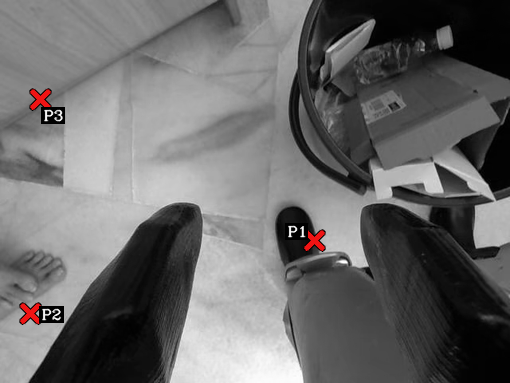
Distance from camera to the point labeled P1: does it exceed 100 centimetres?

no

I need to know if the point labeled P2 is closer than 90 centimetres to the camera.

yes

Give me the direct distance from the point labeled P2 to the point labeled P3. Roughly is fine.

around 45 centimetres

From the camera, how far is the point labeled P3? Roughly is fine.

around 59 centimetres

